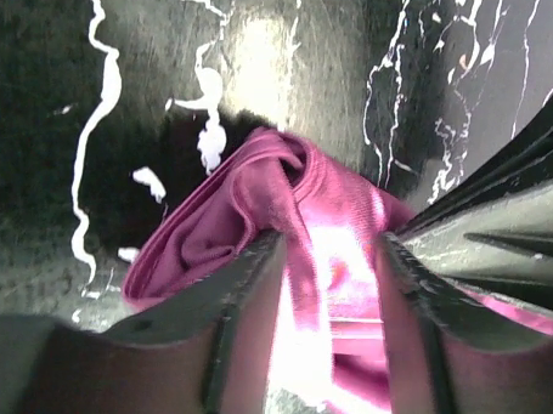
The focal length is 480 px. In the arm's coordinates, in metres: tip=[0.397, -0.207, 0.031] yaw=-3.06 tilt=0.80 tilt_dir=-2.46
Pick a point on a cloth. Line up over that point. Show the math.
Cloth: pixel (278, 182)
Spot straight below the gripper: (323, 239)
Gap right in the picture ≈ -0.016 m
Gap up in the picture ≈ 0.024 m
Picture right, in the arm's axes = (cos(yaw), sin(yaw)) = (cos(-3.06), sin(-3.06)) = (-0.997, -0.082)
Picture up, in the arm's axes = (-sin(yaw), cos(yaw)) = (0.082, -0.997)
Move = gap right × picture right + gap up × picture up = -0.016 × (-0.997, -0.082) + 0.024 × (0.082, -0.997) = (0.018, -0.023) m
New position = tip + move = (0.397, -0.207) + (0.018, -0.023) = (0.415, -0.230) m
Distance to move = √(0.018² + (-0.023)²) = 0.029 m
Lined up before the move (within 0.02 m)? 0.029 ≥ 0.02, so no
